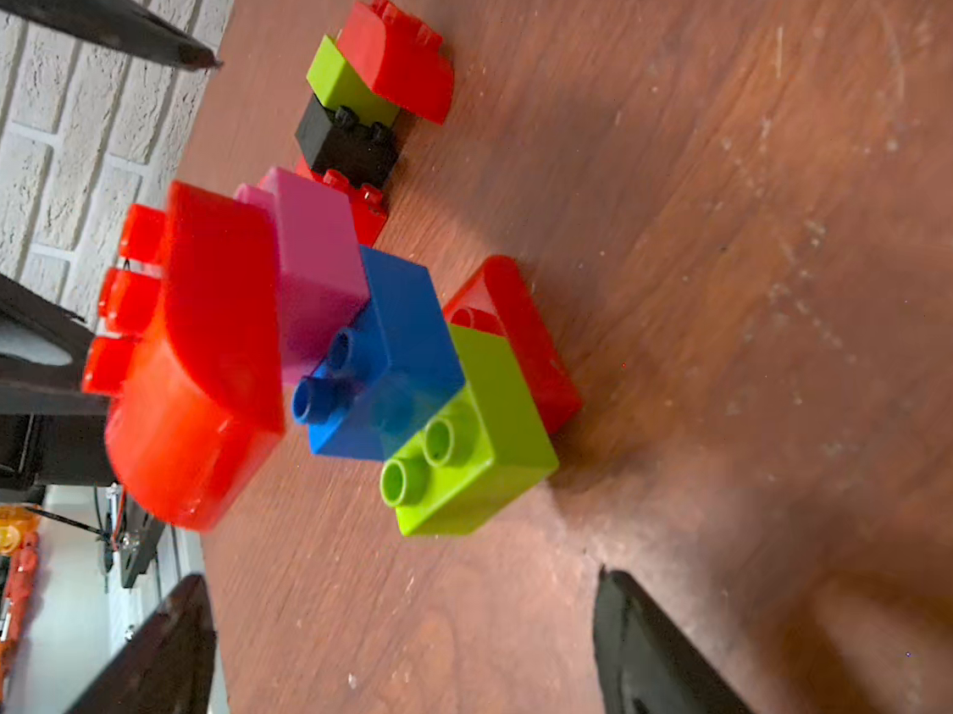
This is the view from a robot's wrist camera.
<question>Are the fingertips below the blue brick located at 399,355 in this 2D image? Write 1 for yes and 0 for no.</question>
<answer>1.</answer>
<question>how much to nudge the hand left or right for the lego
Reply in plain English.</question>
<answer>The lateral move that lines the hand up with the lego is 15 millimeters left.</answer>
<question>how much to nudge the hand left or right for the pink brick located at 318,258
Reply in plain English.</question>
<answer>The lateral move that lines the hand up with the pink brick located at 318,258 is 18 millimeters left.</answer>
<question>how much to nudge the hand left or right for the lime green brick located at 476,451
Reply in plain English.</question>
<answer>The lateral move that lines the hand up with the lime green brick located at 476,451 is 12 millimeters right.</answer>
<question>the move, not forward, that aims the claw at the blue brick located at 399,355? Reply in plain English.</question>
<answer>Centering the claw on the blue brick located at 399,355 means moving it 3 millimeters left and 28 millimeters up.</answer>
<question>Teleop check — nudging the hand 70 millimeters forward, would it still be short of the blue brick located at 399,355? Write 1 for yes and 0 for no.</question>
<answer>0</answer>
